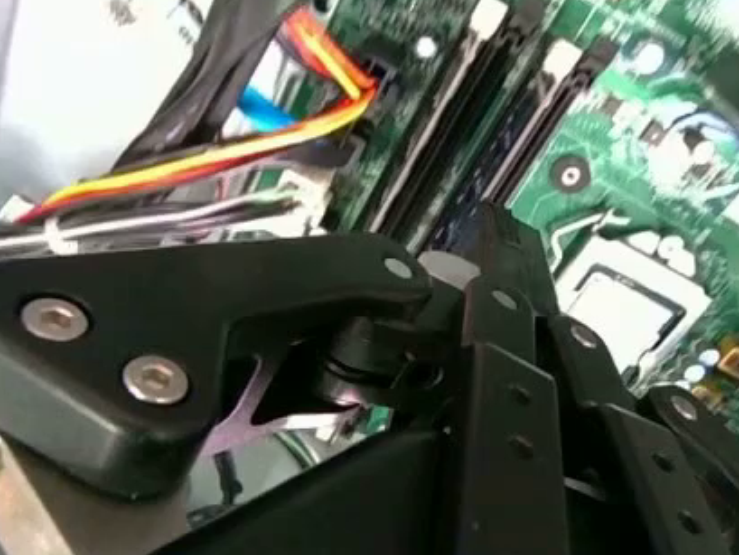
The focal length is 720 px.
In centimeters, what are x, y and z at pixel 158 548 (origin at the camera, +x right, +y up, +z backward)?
(-1.9, -2.4, -6.6)

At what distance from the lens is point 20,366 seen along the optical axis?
0.236 ft

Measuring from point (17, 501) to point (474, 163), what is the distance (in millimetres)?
154

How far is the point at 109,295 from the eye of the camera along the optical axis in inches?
3.34

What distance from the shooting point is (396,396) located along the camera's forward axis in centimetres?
11.6

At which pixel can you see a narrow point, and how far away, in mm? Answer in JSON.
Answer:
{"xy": [492, 241], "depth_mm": 152}

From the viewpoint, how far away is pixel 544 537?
0.071 meters

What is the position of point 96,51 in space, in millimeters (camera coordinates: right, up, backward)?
(-83, 69, -230)

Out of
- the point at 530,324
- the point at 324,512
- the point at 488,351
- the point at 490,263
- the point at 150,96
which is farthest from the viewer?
the point at 150,96

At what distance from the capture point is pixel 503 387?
94 millimetres

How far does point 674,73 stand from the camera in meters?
0.187

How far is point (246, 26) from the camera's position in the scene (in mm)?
137

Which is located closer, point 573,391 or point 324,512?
point 324,512

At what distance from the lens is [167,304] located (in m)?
0.087

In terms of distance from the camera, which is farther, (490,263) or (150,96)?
(150,96)

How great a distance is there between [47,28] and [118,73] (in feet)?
0.076

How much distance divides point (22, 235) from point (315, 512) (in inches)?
5.15

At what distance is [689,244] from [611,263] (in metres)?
0.025
